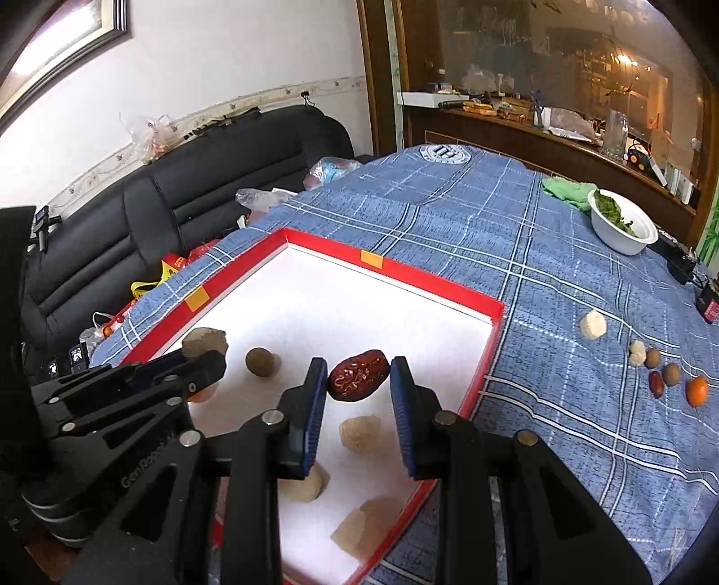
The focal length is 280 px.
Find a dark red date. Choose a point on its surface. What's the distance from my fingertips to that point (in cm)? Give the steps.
Where the fingertips would meet: at (358, 373), depth ≈ 12.9 cm
Dark red date: at (357, 375), depth ≈ 10.7 cm
Ahead = object depth - fingertip depth = 10.7 - 12.9 = -2.2 cm
Right of the fingertips ≈ 0.0 cm
Down from the fingertips ≈ -0.6 cm
Straight-line distance = √(ahead² + right² + down²) = √((-2.2)² + 0.0² + (-0.6)²) = 2.3 cm
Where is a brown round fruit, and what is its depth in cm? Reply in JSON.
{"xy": [259, 361], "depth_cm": 18.3}
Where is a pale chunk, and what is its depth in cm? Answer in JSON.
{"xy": [592, 325], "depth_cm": 18.1}
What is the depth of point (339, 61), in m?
1.054
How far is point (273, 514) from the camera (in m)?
0.044
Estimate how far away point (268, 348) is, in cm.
21.2
